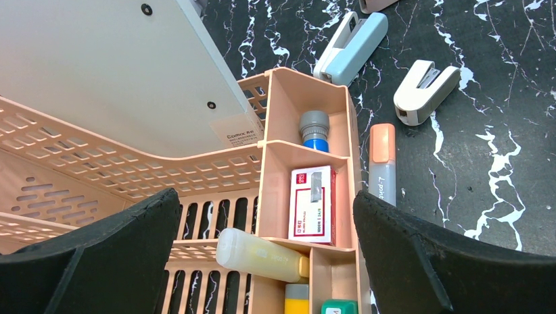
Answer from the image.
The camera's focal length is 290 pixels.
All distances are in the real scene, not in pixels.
What's the as-the-crow-flies distance from the spot at pixel (371, 21) to the spot at pixel (542, 204)?

9.5 in

What's the depth to the spot at pixel (371, 21)?

13.4 in

Check which of the spot at pixel (364, 150) and the spot at pixel (339, 211) is farther from the camera.

the spot at pixel (364, 150)

Please report the distance between the lens and the spot at pixel (226, 208).

13.3 in

I'd like the distance from the camera to the spot at pixel (542, 204).

8.6 in

What margin of depth does the spot at pixel (203, 235) have over the spot at pixel (410, 248)?

9.4 in

